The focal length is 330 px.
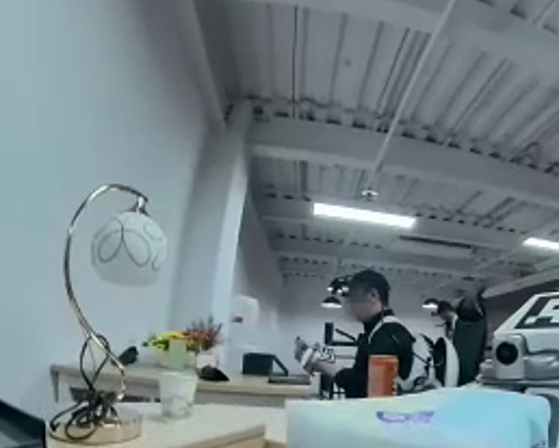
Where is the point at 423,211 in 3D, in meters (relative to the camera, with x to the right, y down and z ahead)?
(1.929, -0.240, 4.247)

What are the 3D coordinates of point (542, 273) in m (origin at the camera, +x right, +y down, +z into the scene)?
(3.807, 0.579, 3.735)

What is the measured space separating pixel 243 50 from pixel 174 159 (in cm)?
103.7

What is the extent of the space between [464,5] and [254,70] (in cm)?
172.7

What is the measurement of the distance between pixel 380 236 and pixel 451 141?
76.49 inches

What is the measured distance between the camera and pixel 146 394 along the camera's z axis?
1082 mm

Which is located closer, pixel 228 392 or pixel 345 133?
pixel 228 392

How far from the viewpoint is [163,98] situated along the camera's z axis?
2.15 m

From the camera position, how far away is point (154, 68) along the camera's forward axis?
77.52 inches

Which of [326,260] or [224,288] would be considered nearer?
[224,288]

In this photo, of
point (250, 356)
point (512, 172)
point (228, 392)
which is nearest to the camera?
point (228, 392)

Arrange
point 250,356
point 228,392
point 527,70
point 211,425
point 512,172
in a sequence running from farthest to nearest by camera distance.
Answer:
point 512,172 > point 527,70 > point 250,356 > point 228,392 > point 211,425

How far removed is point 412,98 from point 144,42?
2054 mm

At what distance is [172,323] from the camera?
97.18 inches

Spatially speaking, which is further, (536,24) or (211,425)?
(536,24)

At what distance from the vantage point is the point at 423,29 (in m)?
1.77

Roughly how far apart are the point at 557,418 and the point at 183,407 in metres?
0.62

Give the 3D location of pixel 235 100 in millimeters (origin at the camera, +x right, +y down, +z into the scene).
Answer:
(-443, -1147, 3229)

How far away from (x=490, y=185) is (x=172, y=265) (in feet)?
9.84

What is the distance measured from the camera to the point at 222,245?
2.69m

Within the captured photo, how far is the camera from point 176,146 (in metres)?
2.44

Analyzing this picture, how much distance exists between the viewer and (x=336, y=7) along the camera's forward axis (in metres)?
1.84

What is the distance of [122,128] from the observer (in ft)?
5.78
